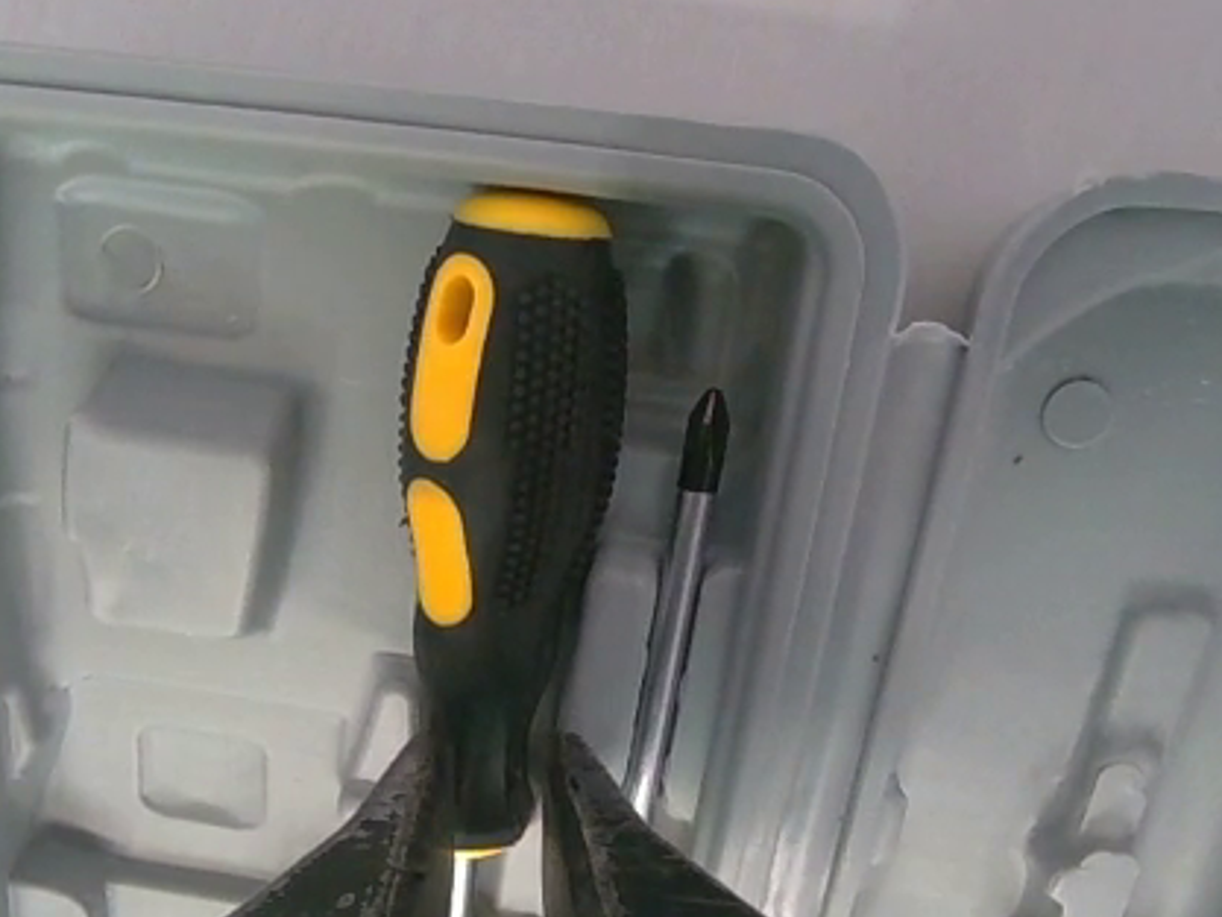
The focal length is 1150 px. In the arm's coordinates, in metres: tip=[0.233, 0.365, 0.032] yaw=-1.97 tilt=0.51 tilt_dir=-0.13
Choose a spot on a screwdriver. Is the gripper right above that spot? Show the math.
Screwdriver: at (511, 432)
Spot straight below the gripper: (496, 749)
Gap right in the image ≈ 0.002 m
Gap up in the image ≈ 0.043 m
Image right, in the arm's axes = (cos(yaw), sin(yaw)) = (cos(-1.97), sin(-1.97)) = (-0.389, -0.921)
Image up, in the arm's axes = (-sin(yaw), cos(yaw)) = (0.921, -0.389)
Move = gap right * image right + gap up * image up = 0.002 * (-0.389, -0.921) + 0.043 * (0.921, -0.389) = (0.039, -0.019) m
New position = tip + move = (0.233, 0.365) + (0.039, -0.019) = (0.272, 0.346) m
Length of the move = sqrt(0.039^2 + (-0.019)^2) = 0.043 m
Lined up (within 0.02 m)? 0.043 >= 0.02, so no
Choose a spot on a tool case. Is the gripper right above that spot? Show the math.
Tool case: at (1065, 681)
Spot straight below the gripper: (496, 749)
Gap right in the image ≈ 0.074 m
Gap up in the image ≈ 0.008 m
Image right, in the arm's axes = (cos(yaw), sin(yaw)) = (cos(-1.97), sin(-1.97)) = (-0.389, -0.921)
Image up, in the arm's axes = (-sin(yaw), cos(yaw)) = (0.921, -0.389)
Move = gap right * image right + gap up * image up = 0.074 * (-0.389, -0.921) + 0.008 * (0.921, -0.389) = (-0.021, -0.071) m
New position = tip + move = (0.233, 0.365) + (-0.021, -0.071) = (0.212, 0.294) m
Length of the move = sqrt((-0.021)^2 + (-0.071)^2) = 0.074 m
Lined up (within 0.02 m)? 0.074 >= 0.02, so no
